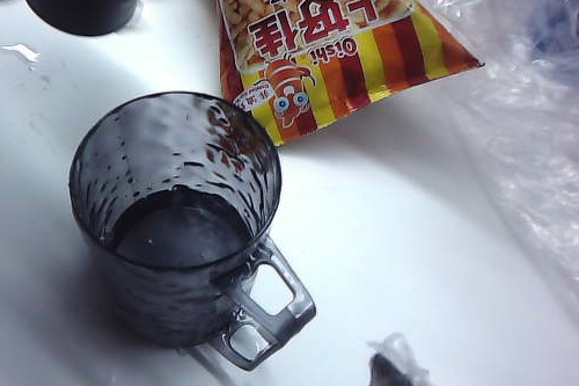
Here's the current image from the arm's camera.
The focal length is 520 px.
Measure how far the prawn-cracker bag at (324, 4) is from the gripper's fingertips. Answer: Approx. 9.8 in
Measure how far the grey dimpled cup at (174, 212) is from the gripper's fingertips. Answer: Approx. 7.2 in
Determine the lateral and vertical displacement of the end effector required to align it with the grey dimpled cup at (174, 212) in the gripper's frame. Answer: Left 0.6 in, down 3.5 in
